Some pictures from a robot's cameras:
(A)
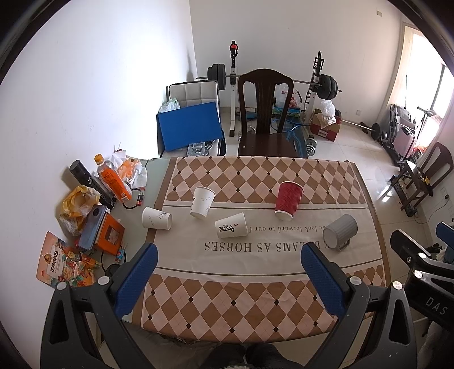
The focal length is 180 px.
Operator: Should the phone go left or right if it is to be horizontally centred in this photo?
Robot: right
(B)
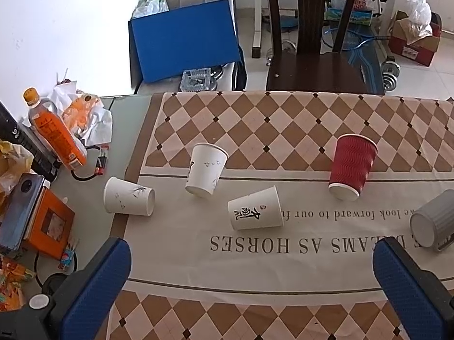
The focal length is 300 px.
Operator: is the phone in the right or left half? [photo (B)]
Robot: left
